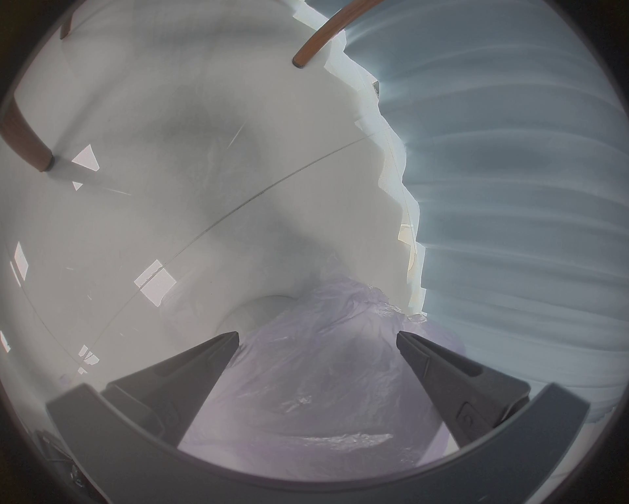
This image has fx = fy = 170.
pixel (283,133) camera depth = 233 millimetres
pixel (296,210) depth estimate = 267 millimetres
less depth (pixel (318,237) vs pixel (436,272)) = pixel (318,237)
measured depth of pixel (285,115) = 228 millimetres
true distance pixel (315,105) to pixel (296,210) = 212 millimetres
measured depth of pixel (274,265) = 255 millimetres
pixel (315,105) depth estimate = 260 millimetres
